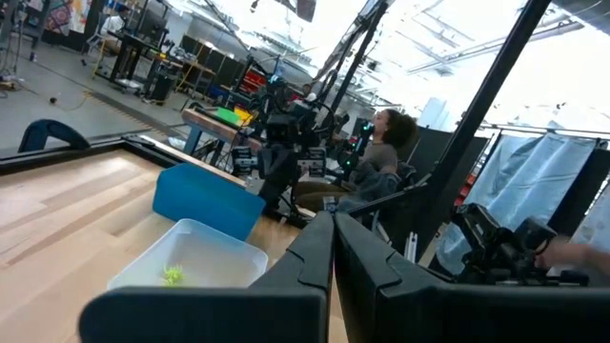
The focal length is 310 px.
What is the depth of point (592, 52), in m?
2.668
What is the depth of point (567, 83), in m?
2.977
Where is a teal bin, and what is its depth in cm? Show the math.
Pixel: (197, 196)
Endpoints: (157, 182), (256, 220)
Span in the image = √((256 - 157)² + (220 - 182)²) = 106 px
True span ≈ 17.7 cm
Depth = focal length × true span / span in the image = 310 × 17.7 / 106 = 51.8 cm
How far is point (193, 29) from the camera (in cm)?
498.4
